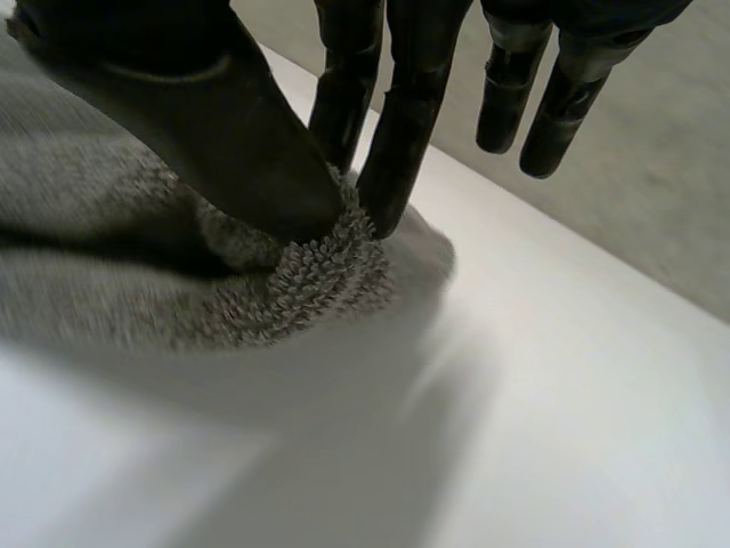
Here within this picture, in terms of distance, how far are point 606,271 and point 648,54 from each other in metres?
0.27

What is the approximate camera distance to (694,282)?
57.6 cm

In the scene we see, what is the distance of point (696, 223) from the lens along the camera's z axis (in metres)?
0.56

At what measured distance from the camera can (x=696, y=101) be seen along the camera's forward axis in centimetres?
52.8

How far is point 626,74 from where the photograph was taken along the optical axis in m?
0.56

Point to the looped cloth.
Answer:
[309,281]

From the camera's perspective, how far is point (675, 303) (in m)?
0.55

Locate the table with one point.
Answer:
[549,435]

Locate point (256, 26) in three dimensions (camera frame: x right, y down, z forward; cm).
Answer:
(-19.2, -44.5, 81.7)

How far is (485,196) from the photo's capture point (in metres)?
0.59

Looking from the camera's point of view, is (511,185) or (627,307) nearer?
(627,307)

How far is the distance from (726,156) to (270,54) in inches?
27.05

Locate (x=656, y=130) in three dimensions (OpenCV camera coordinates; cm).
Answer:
(36.8, -17.4, 55.5)

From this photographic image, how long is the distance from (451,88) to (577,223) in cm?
26.9

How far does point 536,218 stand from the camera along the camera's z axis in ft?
1.97

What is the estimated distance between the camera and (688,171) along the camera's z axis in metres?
0.55

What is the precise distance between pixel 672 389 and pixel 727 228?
1.005 ft
